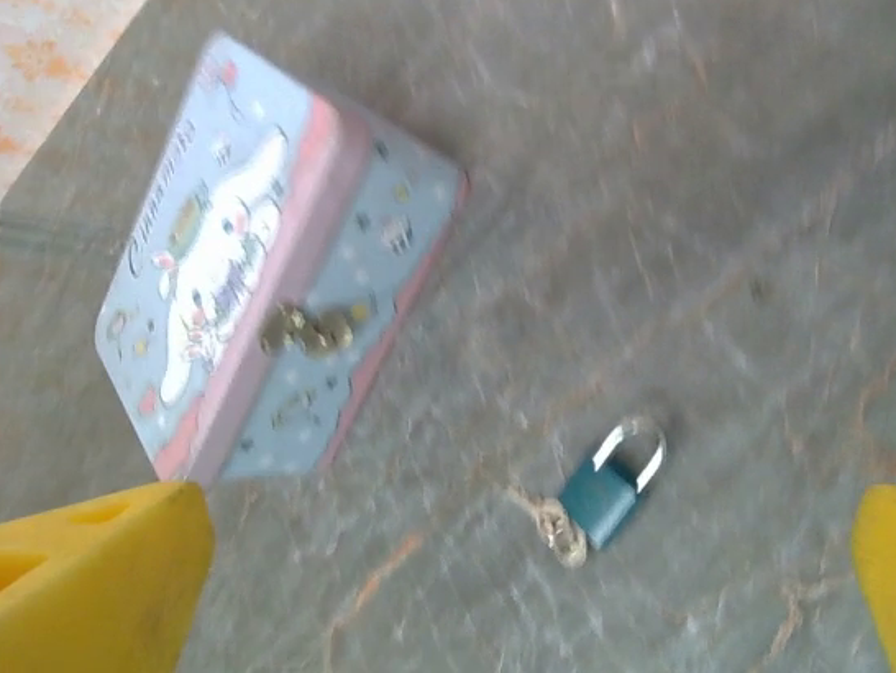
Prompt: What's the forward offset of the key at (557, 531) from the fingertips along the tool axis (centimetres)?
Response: 10.2 cm.

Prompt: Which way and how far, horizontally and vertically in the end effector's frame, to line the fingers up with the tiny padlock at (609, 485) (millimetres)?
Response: Right by 26 mm; down by 86 mm.

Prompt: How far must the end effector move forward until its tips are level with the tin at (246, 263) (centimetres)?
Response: 16.0 cm.

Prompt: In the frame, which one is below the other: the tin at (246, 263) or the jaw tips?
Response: The jaw tips.

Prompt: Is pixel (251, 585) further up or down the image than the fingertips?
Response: Down.

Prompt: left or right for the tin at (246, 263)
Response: Left.

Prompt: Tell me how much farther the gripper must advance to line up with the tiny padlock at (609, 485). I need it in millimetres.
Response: 94 mm.

